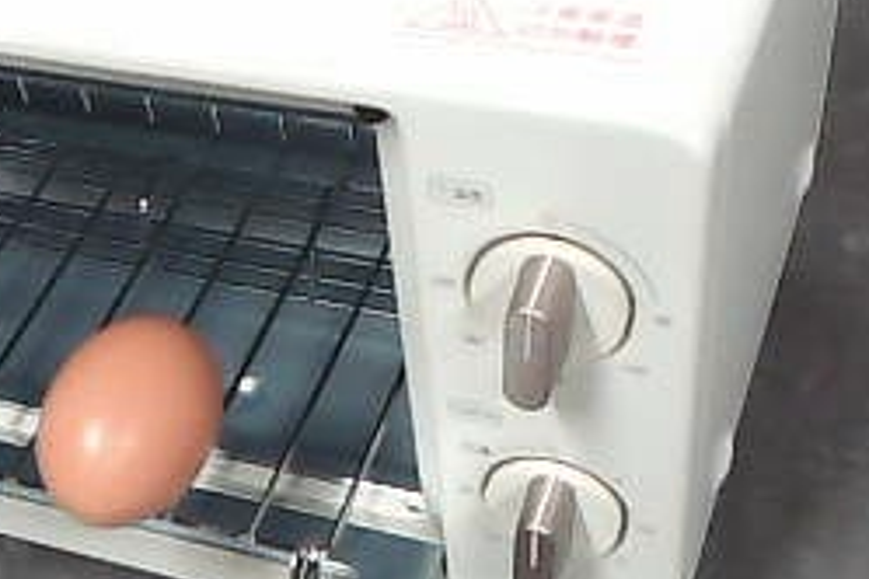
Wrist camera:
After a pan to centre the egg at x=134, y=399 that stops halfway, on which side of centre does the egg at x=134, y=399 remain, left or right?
Left
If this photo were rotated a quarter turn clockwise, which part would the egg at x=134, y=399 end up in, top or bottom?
Top
